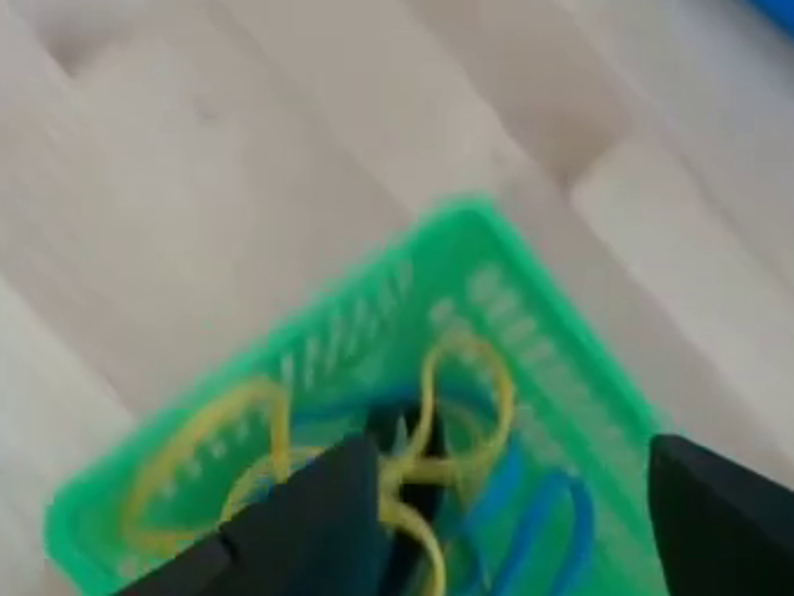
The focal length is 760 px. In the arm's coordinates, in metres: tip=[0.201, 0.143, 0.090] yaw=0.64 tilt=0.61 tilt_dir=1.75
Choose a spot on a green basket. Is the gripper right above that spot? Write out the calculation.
Green basket: pixel (407, 368)
Where the gripper would land: (407, 471)
Gap right in the picture ≈ 0.004 m
Gap up in the picture ≈ 0.027 m
Picture right, in the arm's axes = (cos(yaw), sin(yaw)) = (cos(0.64), sin(0.64)) = (0.802, 0.597)
Picture up, in the arm's axes = (-sin(yaw), cos(yaw)) = (-0.597, 0.802)
Move = gap right × picture right + gap up × picture up = 0.004 × (0.802, 0.597) + 0.027 × (-0.597, 0.802) = (-0.013, 0.024) m
Goal = tip + move = (0.201, 0.143) + (-0.013, 0.024) = (0.188, 0.167) m
Distance to move = √((-0.013)² + 0.024²) = 0.027 m
Lined up (within 0.02 m)? 0.027 ≥ 0.02, so no
